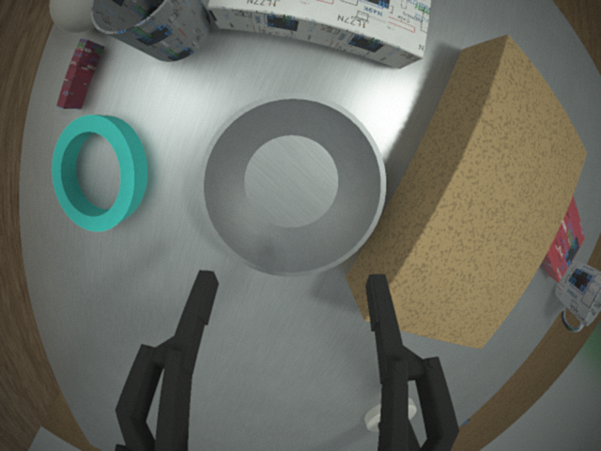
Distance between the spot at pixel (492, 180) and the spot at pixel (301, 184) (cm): 15
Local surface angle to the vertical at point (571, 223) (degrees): 90
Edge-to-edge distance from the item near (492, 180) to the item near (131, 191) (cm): 21
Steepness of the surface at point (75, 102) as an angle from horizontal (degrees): 90
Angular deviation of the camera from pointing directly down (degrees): 20
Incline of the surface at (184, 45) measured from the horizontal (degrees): 89
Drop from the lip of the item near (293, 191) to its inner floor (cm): 3
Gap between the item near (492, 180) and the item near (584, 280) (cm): 22
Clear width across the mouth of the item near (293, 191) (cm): 13
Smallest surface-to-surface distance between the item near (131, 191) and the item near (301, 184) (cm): 6
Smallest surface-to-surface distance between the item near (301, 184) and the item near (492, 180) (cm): 2
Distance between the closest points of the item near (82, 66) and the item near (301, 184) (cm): 15
